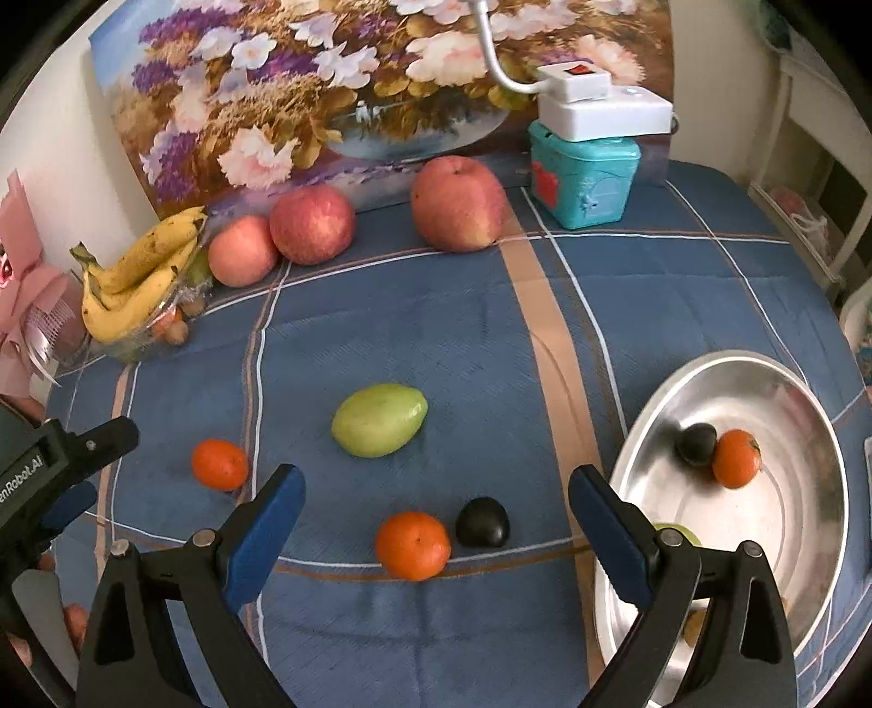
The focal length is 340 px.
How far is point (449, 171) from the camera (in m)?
0.212
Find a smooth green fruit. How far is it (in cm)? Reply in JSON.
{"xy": [382, 416], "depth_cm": 16.9}
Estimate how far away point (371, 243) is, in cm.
27.9
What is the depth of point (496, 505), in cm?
15.4
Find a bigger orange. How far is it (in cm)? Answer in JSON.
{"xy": [413, 547], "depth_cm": 14.0}
